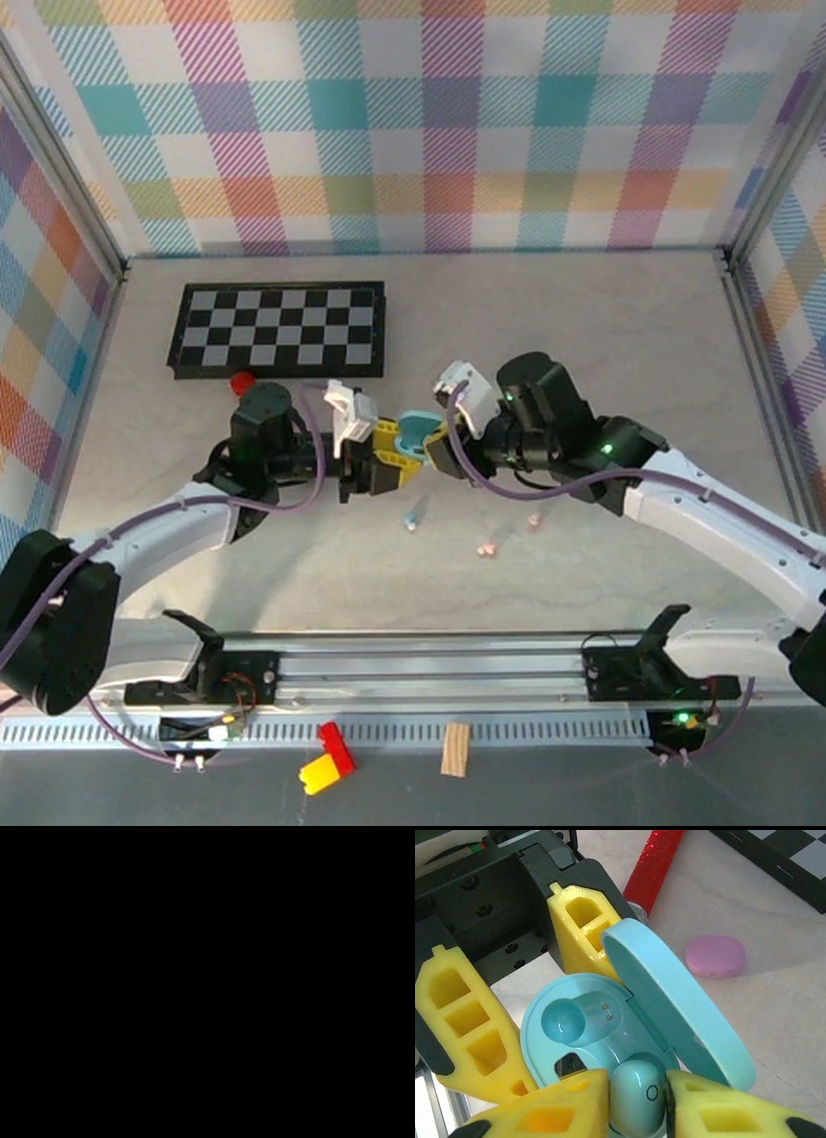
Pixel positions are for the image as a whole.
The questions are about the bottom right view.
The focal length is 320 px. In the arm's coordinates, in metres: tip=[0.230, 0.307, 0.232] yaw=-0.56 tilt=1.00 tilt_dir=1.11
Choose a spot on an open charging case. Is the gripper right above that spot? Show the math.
Open charging case: pixel (580, 1017)
Where the gripper would land: (637, 1086)
Gap right in the picture ~ -0.019 m
Gap up in the picture ~ 0.022 m
Picture right, in the arm's axes = (cos(yaw), sin(yaw)) = (cos(-0.56), sin(-0.56)) = (0.847, -0.531)
Picture up, in the arm's axes = (-sin(yaw), cos(yaw)) = (0.531, 0.847)
Move = gap right * picture right + gap up * picture up = -0.019 * (0.847, -0.531) + 0.022 * (0.531, 0.847) = (-0.004, 0.029) m
New position = tip + move = (0.230, 0.307) + (-0.004, 0.029) = (0.226, 0.336) m
Length of the move = sqrt((-0.004)**2 + 0.029**2) = 0.029 m
Lined up (within 0.02 m)? 0.029 >= 0.02, so no
